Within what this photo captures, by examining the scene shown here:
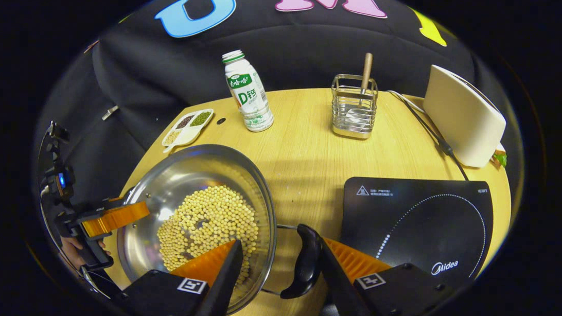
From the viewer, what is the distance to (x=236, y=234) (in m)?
0.183

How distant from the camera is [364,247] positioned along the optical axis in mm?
119

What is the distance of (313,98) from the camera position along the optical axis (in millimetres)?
414

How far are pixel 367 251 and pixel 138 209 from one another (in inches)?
12.16

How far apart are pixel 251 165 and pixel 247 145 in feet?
0.528

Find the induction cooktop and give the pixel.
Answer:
(419, 228)

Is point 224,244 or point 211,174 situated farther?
point 211,174

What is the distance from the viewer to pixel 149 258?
147mm

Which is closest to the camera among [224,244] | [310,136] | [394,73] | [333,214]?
[224,244]

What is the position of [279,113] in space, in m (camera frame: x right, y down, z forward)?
(-0.002, -0.123, 0.390)

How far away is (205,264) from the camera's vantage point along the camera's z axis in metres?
0.084

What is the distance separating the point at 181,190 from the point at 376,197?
0.923 ft

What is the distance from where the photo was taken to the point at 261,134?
13.70 inches

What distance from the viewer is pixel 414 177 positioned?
200 millimetres

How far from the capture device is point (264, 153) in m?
0.306

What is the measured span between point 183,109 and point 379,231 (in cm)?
82.8

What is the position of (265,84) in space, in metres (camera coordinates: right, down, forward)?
(-0.055, -0.318, 0.573)

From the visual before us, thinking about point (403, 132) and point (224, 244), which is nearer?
point (224, 244)
